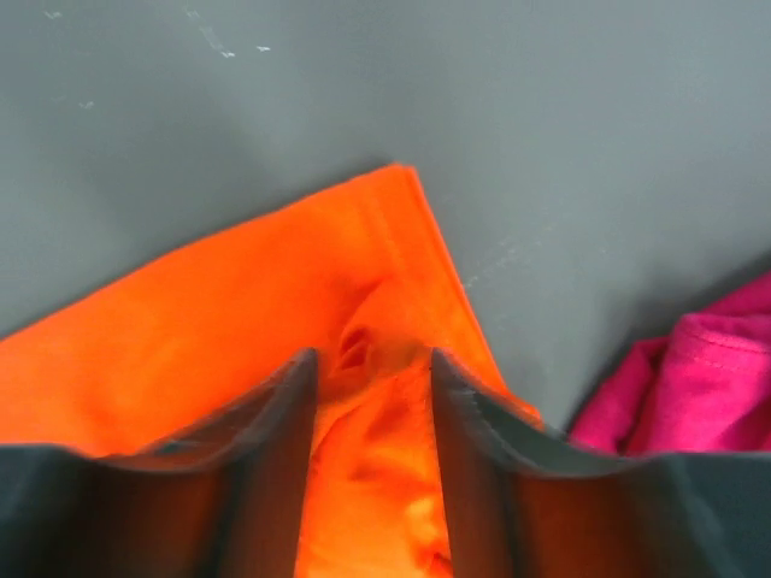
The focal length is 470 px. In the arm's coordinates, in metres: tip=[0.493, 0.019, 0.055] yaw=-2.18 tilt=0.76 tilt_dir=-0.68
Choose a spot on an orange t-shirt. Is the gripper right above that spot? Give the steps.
Orange t-shirt: pixel (241, 325)
Going straight down, the gripper lands at: (371, 348)
Gap right in the image ≈ -0.046 m
Gap up in the image ≈ 0.005 m
Image right, in the arm's axes = (cos(yaw), sin(yaw)) = (cos(-2.18), sin(-2.18)) = (-0.572, -0.820)
Image up, in the arm's axes = (-sin(yaw), cos(yaw)) = (0.820, -0.572)
Move = gap right × image right + gap up × image up = -0.046 × (-0.572, -0.820) + 0.005 × (0.820, -0.572) = (0.030, 0.035) m
Goal = tip + move = (0.493, 0.019) + (0.030, 0.035) = (0.523, 0.054) m
Length of the move = √(0.030² + 0.035²) = 0.046 m
Lined up (within 0.02 m)? 0.046 ≥ 0.02, so no
